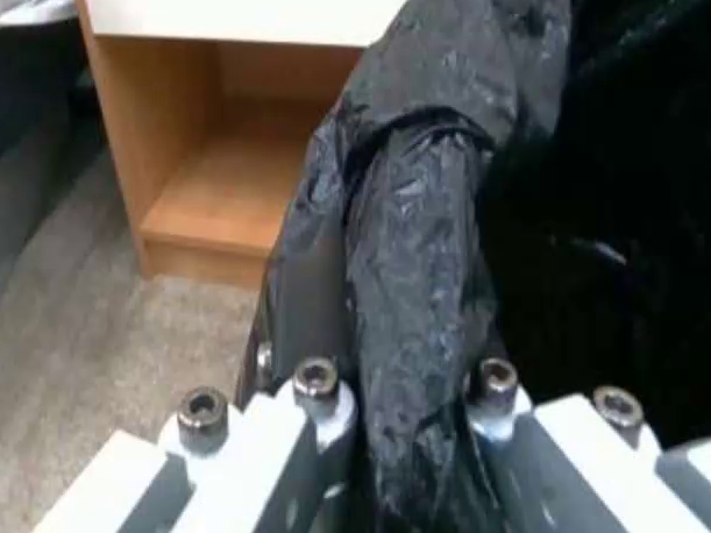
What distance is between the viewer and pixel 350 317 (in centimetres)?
10.8

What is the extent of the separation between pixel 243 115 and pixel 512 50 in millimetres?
824

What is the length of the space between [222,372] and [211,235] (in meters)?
0.139

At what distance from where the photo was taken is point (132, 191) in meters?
0.705

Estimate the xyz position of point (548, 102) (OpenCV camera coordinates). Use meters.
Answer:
(0.044, -0.028, 0.131)

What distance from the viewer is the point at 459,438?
0.305 ft

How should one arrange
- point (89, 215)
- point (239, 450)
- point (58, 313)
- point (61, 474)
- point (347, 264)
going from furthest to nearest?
point (89, 215) > point (58, 313) > point (61, 474) > point (347, 264) > point (239, 450)

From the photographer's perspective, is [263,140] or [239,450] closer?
[239,450]

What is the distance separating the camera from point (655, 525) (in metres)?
0.069

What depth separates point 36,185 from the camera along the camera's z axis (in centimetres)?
85.0

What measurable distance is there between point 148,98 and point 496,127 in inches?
26.84

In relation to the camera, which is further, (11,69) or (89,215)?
(89,215)

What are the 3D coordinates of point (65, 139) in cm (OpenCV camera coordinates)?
(-52.0, -17.1, 97.0)

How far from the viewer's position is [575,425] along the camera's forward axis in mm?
85

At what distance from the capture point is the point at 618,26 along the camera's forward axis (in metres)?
0.170

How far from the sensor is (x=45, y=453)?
60.6cm

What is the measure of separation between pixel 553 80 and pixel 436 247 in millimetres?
50

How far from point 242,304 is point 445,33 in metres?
0.652

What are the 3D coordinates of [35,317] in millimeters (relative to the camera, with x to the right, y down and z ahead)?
(-430, 51, 728)

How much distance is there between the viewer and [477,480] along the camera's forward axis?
9.4 cm

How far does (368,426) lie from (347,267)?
2.8 cm

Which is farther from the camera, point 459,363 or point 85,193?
point 85,193

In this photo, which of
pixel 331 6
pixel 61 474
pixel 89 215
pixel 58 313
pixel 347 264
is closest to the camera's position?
pixel 347 264
